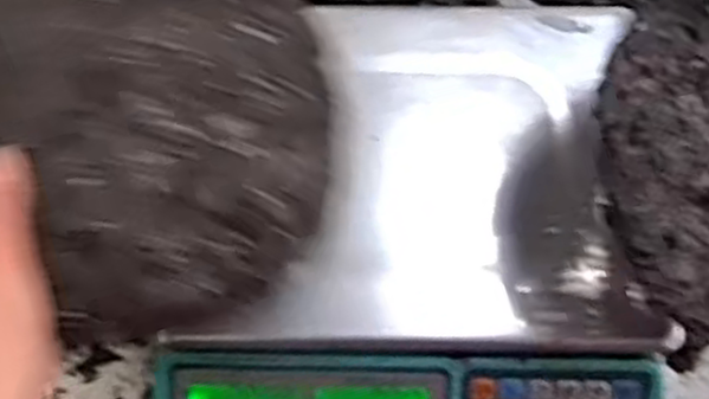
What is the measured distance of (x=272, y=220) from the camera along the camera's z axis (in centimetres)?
43.9

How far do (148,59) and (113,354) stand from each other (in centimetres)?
34.5

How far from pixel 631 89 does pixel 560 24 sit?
0.528 feet

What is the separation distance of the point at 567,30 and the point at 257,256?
296mm

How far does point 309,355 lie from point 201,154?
19.6 centimetres

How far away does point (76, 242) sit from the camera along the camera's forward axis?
0.414 metres

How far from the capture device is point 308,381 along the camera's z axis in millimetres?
592

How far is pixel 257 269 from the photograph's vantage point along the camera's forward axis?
43.6cm

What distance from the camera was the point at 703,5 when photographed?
48.5cm

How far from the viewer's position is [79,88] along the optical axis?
0.420m

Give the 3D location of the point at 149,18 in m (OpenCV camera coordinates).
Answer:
(-0.102, -0.090, 0.432)

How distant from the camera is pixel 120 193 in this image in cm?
42.7

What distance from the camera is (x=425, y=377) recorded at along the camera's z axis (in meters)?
0.592

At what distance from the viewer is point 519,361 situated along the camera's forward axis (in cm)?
58.6

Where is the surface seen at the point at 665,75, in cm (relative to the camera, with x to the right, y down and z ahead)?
(16.2, -6.6, 47.5)

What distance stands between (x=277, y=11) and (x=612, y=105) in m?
0.175

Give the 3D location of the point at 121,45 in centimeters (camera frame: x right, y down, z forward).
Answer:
(-11.4, -7.5, 42.7)
